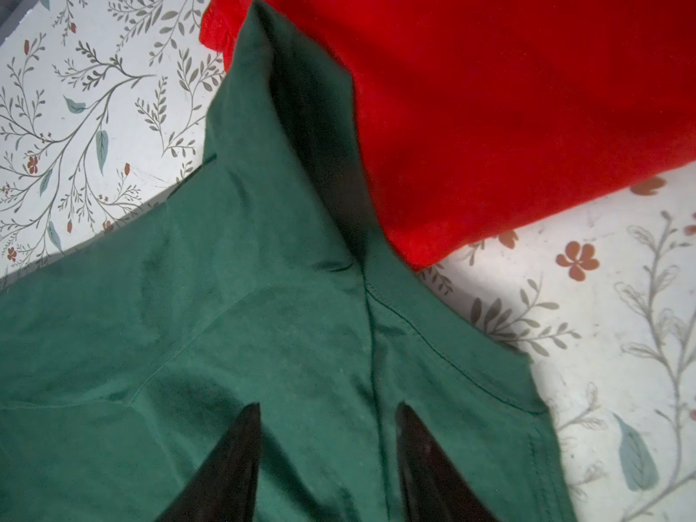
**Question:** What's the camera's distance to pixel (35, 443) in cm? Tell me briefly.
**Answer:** 27.6 centimeters or so.

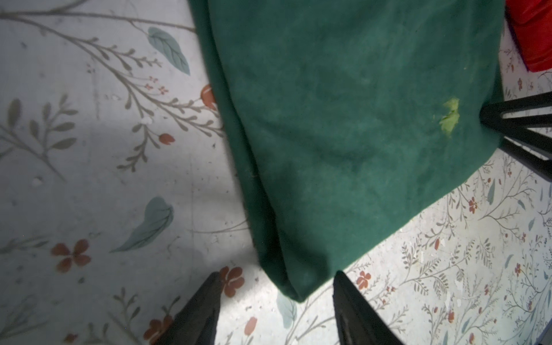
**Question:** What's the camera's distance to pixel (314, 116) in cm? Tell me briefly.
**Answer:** 10.2 centimeters or so.

